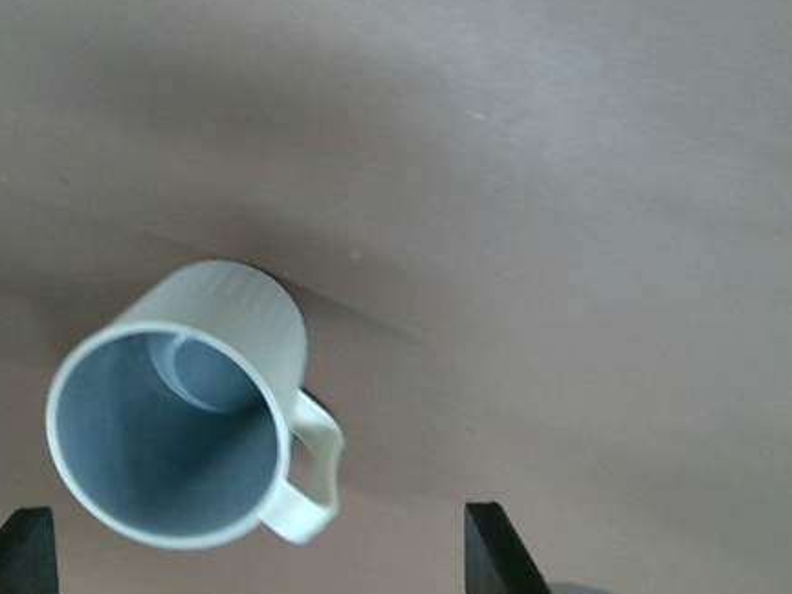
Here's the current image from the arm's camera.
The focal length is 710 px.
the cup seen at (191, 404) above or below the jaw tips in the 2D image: above
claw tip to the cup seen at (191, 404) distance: 0.168m
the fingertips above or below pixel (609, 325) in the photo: below
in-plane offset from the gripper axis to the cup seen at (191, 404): left 0.042m, then down 0.026m
